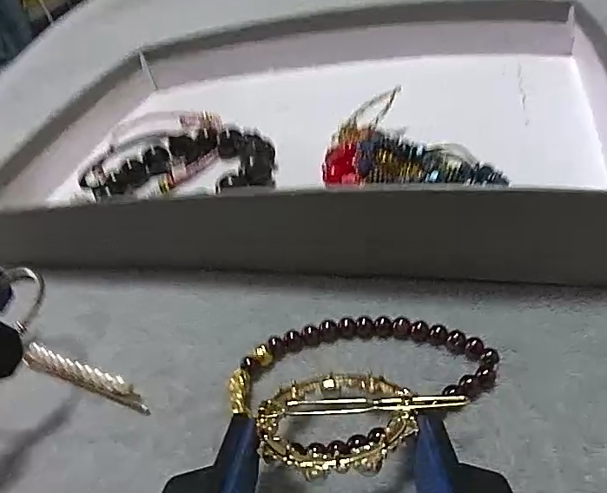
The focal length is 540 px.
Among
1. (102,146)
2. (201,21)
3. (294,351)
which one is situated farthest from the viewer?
(201,21)

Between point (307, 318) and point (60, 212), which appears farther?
point (60, 212)

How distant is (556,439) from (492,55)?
0.778 feet

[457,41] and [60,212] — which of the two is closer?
[60,212]

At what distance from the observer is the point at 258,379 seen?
15.4cm

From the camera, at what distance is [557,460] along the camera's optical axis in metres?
0.111

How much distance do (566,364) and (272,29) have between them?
27.2cm

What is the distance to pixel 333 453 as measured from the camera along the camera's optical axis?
0.127 meters

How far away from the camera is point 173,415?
0.151m

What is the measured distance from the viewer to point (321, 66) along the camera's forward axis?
1.064ft

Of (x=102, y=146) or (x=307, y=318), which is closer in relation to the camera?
(x=307, y=318)

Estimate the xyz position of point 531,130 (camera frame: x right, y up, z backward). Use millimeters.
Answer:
(100, 53, -219)

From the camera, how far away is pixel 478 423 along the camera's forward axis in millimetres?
125

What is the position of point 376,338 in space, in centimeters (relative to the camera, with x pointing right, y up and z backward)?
(2.2, -2.7, -15.6)

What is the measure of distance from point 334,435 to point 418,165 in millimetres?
110

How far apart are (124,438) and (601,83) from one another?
0.792ft

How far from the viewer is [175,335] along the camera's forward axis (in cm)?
17.7

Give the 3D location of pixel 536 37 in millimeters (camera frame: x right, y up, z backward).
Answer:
(130, 123, -269)

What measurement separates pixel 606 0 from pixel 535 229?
1.178ft

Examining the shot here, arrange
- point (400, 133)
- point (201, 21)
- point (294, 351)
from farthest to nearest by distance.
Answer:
point (201, 21)
point (400, 133)
point (294, 351)

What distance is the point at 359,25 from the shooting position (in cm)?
30.3

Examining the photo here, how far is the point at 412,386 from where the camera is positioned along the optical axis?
140mm

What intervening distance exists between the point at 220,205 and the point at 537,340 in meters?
0.105
